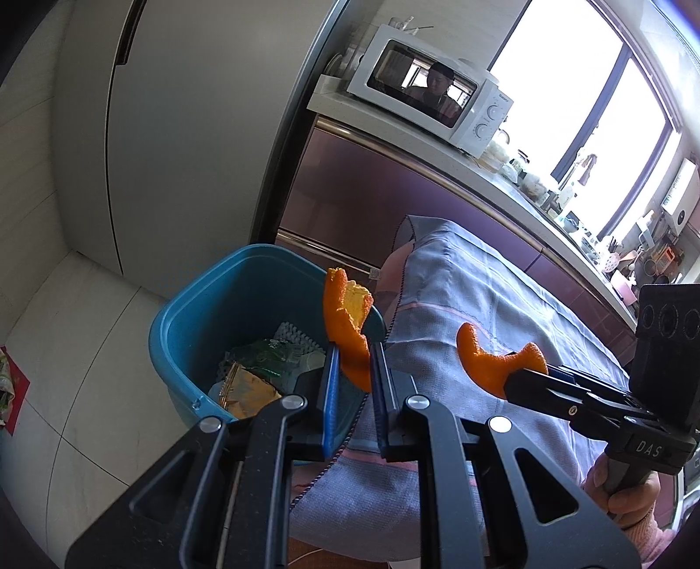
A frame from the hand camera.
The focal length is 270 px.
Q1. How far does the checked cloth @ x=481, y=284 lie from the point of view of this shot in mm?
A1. Approximately 314 millimeters.

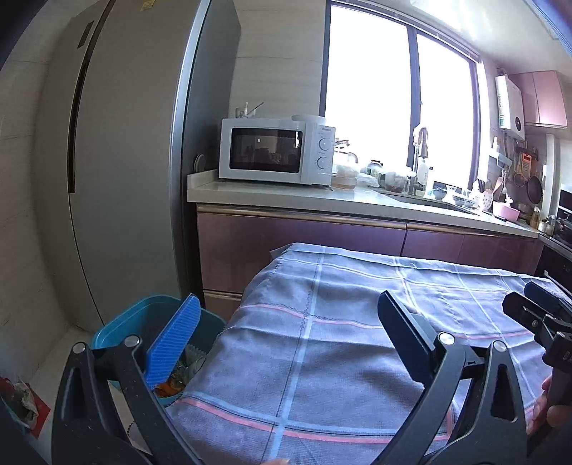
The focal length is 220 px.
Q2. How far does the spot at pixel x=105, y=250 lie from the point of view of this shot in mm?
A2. Approximately 579 millimeters.

